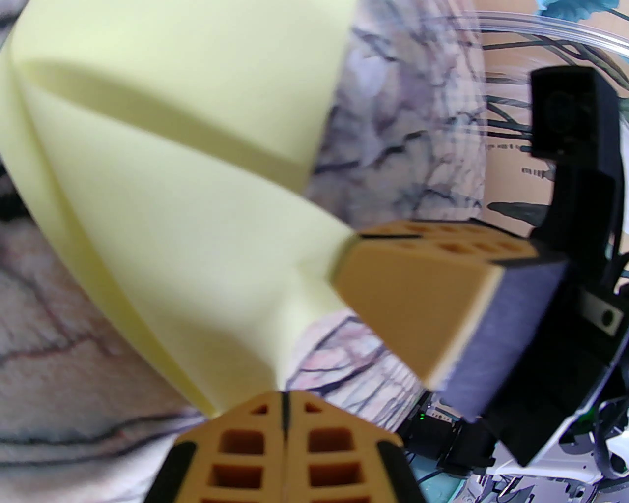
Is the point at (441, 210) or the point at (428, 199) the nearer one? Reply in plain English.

Going with the point at (428, 199).

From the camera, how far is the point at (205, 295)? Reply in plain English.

7.1 cm from the camera.

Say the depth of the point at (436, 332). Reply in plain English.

Depth: 7.0 cm.

